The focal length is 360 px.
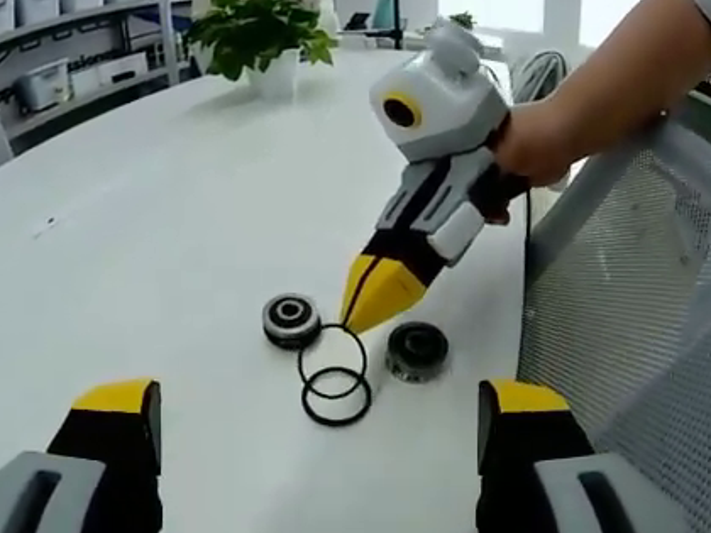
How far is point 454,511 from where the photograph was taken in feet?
0.538

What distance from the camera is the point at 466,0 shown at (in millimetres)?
3900

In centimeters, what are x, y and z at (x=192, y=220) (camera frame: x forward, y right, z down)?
(38.5, -18.9, -5.0)

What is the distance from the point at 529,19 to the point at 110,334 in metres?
5.625

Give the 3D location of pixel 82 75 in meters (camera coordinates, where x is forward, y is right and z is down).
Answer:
(1.588, -1.791, -1.193)

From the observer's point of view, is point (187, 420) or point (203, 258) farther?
point (203, 258)

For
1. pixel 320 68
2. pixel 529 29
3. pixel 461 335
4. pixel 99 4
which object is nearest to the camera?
pixel 461 335

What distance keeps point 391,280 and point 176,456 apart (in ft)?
0.567

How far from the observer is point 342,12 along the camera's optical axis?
4.345 meters

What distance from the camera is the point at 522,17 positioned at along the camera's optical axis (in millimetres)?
3769

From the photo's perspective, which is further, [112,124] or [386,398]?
[112,124]

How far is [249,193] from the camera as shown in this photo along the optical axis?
432 mm

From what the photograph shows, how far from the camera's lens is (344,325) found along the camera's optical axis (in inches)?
8.26

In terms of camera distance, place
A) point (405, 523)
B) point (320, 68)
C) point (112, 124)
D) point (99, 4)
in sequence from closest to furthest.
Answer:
1. point (405, 523)
2. point (112, 124)
3. point (320, 68)
4. point (99, 4)

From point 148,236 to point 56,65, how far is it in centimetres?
214.7

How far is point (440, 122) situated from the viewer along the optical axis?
197 millimetres

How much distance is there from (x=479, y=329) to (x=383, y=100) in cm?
18.4

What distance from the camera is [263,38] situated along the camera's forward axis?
0.696 m

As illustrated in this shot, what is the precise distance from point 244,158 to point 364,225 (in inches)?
10.32

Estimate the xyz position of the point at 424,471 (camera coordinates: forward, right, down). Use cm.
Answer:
(18.6, 4.1, 12.2)

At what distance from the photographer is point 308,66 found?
122.1 cm

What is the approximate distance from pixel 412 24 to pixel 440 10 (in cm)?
49.2
